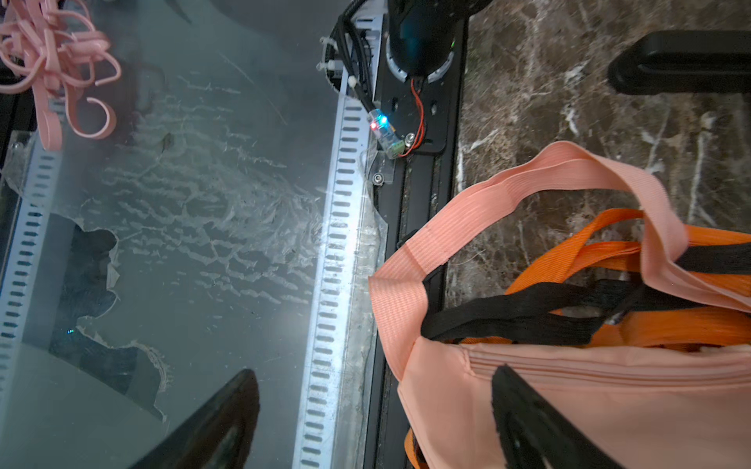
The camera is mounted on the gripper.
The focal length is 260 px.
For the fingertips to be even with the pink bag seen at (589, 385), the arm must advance 6.0 cm.
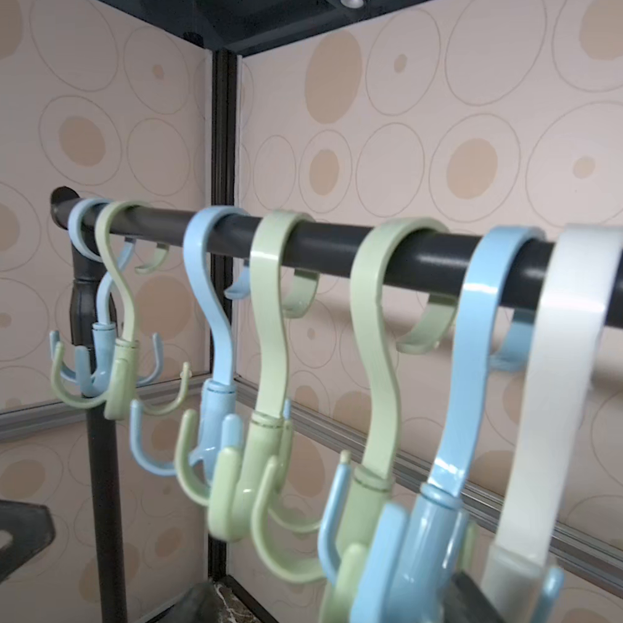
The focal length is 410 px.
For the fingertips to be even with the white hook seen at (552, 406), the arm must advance 1.7 cm.
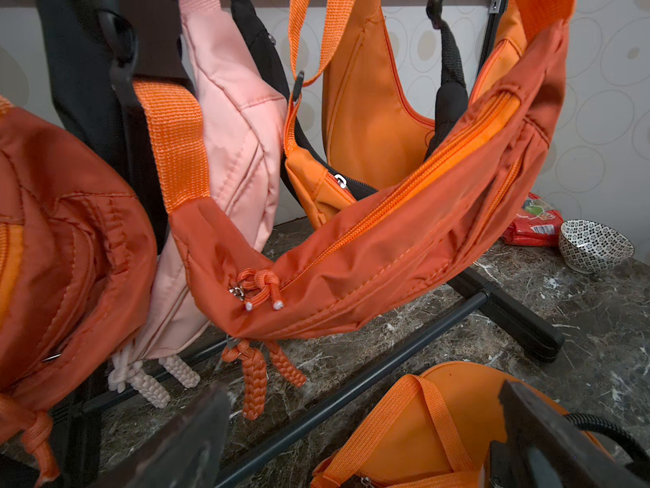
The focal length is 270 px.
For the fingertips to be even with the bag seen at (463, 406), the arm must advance 15.0 cm.
